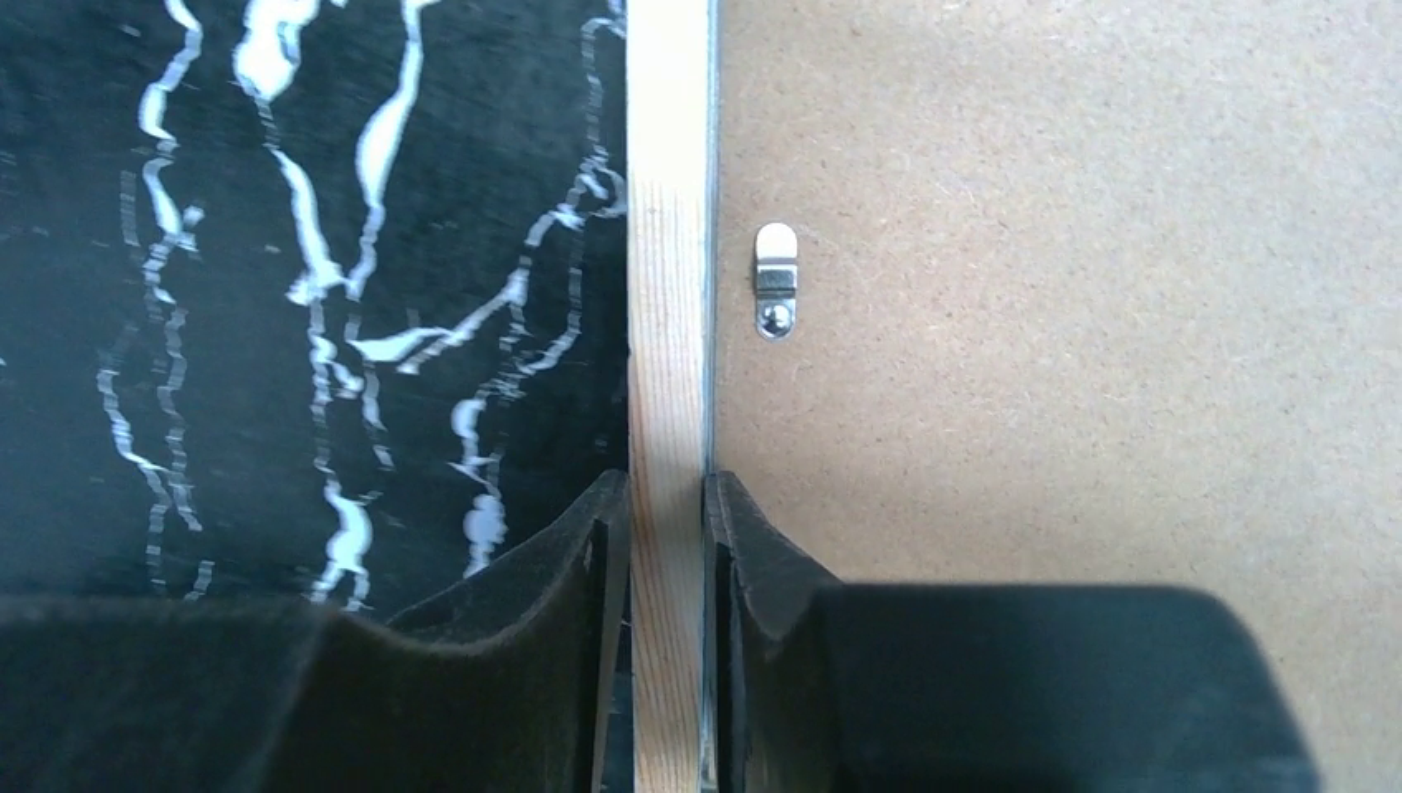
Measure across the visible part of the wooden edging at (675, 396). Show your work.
Physical span ~ 1.6 cm
Edges: (630, 396), (710, 396)
Span in the image = 710 - 630 = 80 px
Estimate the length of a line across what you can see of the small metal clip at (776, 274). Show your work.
Physical span ~ 2.3 cm
Edges: (776, 223), (776, 339)
Span in the image = 339 - 223 = 116 px
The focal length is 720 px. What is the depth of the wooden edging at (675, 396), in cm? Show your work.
Depth = focal length * physical span / span in the image = 720 * 1.6 / 80 = 14.4 cm
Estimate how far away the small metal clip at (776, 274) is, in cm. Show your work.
Depth = focal length * physical span / span in the image = 720 * 2.3 / 116 = 14.3 cm
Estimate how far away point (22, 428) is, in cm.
16.8
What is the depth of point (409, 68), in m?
0.145
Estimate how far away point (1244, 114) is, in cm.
13.5
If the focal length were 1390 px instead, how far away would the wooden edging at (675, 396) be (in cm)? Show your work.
Depth = focal length * physical span / span in the image = 1390 * 1.6 / 80 = 27.8 cm
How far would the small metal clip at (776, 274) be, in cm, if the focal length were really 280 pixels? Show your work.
Depth = focal length * physical span / span in the image = 280 * 2.3 / 116 = 5.6 cm
